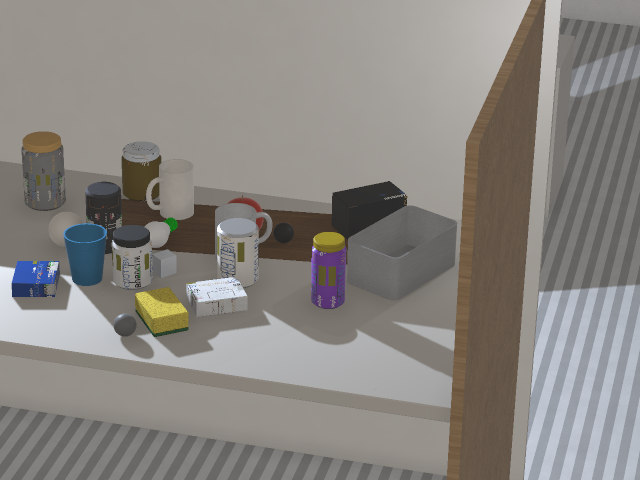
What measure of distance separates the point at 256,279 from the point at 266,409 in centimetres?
94.9

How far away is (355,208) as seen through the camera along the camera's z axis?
3517 mm

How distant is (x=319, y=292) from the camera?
3.293m

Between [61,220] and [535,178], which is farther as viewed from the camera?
[535,178]

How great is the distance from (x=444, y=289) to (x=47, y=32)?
1.142m

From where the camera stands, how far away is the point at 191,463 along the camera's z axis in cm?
426.2

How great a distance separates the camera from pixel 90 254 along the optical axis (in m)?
3.335

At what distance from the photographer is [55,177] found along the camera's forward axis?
3.610 metres

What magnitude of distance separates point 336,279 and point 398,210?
0.256 m

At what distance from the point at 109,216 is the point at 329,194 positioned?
0.686 meters

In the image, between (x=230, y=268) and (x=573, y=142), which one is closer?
(x=230, y=268)

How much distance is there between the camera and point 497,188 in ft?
10.082

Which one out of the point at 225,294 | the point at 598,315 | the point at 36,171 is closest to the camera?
the point at 225,294

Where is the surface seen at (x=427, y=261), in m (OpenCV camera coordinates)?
(0.195, 0.039, 3.379)

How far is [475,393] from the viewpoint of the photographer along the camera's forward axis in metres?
3.140

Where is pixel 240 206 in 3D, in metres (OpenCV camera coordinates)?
(-0.148, -0.062, 3.471)

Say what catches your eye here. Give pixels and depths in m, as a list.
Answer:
- can (238, 250): 3.332 m
- ball (125, 325): 3.189 m

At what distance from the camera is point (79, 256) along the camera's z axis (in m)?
3.336
